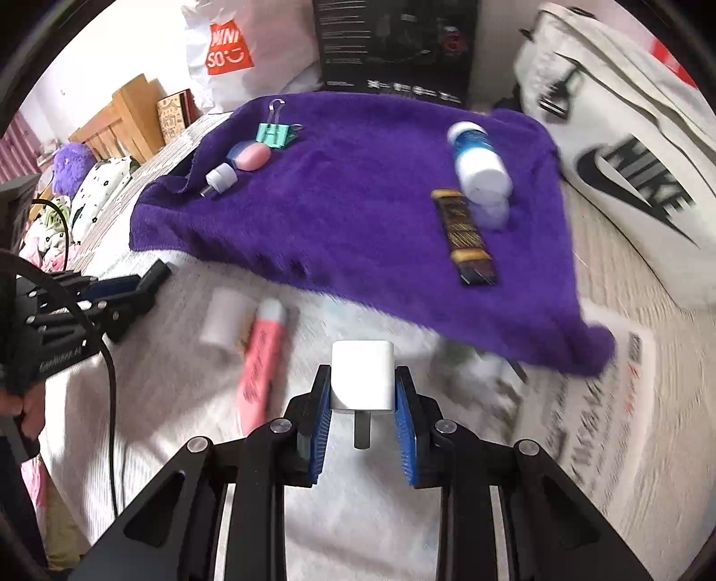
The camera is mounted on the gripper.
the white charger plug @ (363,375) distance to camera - 10.6 cm
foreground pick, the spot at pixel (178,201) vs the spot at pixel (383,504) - the spot at pixel (383,504)
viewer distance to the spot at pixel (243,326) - 13.9 cm
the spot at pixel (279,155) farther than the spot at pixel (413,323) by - 8.0 cm
